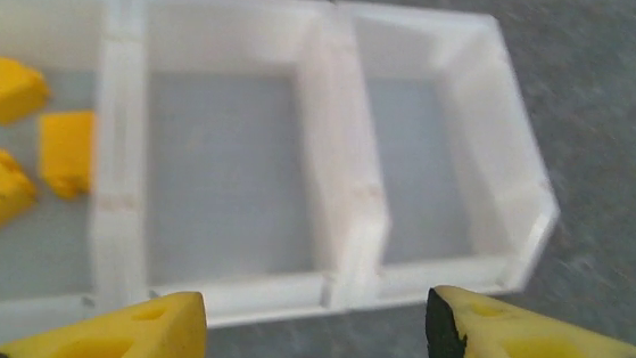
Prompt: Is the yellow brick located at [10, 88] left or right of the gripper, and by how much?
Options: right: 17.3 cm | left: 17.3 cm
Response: left: 17.3 cm

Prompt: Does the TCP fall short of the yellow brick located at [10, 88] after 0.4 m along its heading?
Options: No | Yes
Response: No

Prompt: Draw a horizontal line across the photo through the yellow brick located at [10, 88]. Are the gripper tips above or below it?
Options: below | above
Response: below

